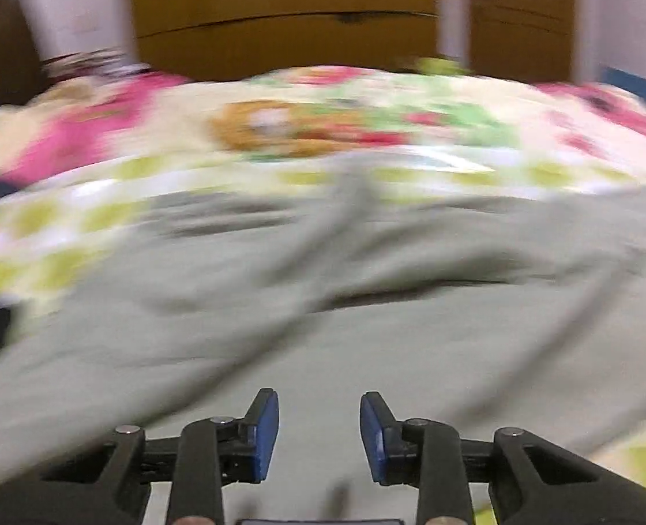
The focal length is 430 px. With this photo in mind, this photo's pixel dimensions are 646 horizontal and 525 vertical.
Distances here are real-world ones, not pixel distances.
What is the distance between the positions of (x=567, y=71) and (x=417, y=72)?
56.91 inches

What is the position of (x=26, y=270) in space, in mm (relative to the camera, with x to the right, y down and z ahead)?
(-302, 3, 367)

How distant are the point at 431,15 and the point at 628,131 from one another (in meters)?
1.581

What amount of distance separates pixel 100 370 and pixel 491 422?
0.218 meters

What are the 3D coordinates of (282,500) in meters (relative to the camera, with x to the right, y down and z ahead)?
(-0.018, 0.106, 0.172)

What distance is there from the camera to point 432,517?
6.0cm

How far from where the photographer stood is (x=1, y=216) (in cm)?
44.9

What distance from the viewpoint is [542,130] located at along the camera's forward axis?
66.7 centimetres

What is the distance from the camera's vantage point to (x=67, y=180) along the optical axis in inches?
21.54

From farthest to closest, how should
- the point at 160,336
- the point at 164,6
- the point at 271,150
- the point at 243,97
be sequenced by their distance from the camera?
the point at 164,6
the point at 243,97
the point at 271,150
the point at 160,336

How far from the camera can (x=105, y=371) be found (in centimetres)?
21.6

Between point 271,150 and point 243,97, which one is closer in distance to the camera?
point 271,150

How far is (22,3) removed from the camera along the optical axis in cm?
96.1

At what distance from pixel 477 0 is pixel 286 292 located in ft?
9.392

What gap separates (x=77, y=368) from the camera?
0.214 metres

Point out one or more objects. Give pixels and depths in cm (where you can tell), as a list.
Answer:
- floral bedspread (374,117)
- pants (315,303): 28.1 cm

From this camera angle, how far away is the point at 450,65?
1.982m

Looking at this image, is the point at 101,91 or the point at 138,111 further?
the point at 101,91
